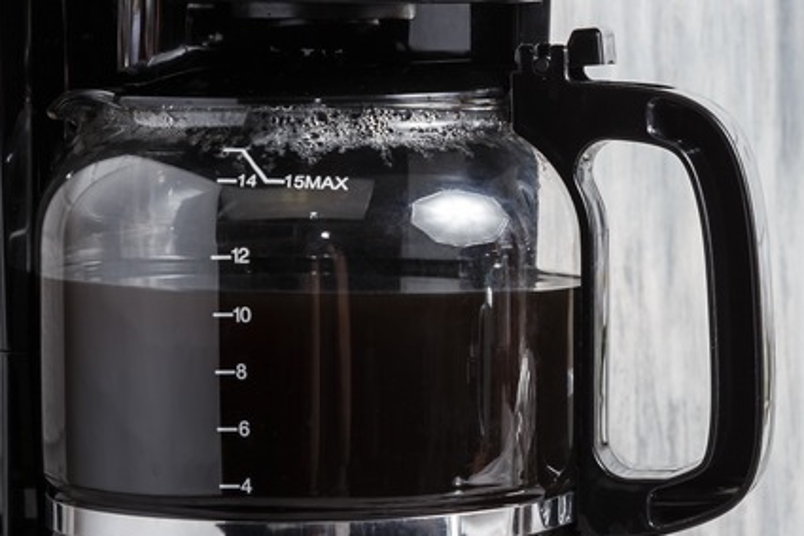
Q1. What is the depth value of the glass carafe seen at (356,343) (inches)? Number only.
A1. 32.2

